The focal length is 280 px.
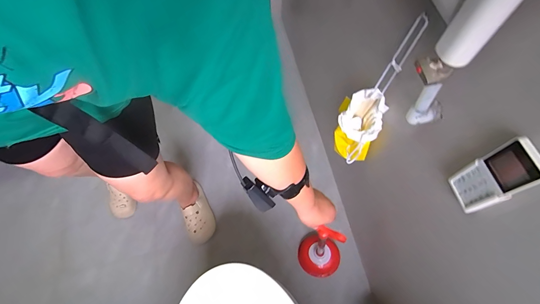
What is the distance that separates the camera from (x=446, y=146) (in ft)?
1.60

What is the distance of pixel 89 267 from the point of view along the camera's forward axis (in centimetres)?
109.3

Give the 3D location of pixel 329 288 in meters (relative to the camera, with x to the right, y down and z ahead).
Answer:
(0.221, 0.510, 1.031)

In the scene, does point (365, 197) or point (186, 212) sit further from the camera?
point (186, 212)

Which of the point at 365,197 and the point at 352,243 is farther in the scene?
the point at 352,243

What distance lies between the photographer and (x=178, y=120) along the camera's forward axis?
1183mm

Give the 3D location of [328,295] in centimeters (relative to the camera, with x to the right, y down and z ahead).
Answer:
(21.5, 53.2, 102.2)

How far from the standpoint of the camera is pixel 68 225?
119.5 cm

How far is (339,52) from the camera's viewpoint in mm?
862

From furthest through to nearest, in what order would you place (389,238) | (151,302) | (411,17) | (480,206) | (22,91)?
(151,302) → (389,238) → (411,17) → (480,206) → (22,91)

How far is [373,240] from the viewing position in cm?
94.9

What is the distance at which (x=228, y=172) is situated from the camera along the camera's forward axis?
1.18 m

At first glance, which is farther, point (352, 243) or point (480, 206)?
point (352, 243)

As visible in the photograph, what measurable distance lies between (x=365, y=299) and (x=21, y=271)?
1.36 meters

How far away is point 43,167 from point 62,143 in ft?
0.28

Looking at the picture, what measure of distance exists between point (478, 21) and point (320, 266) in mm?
868

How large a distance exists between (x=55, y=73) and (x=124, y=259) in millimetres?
1082

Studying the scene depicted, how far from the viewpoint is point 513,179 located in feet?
1.16

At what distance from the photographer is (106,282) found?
3.466 ft

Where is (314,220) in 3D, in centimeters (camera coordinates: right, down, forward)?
(8.9, 13.7, 55.9)

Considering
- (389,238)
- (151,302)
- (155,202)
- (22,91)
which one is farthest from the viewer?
(155,202)

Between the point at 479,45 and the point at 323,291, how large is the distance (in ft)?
3.14

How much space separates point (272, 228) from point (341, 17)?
77.9cm
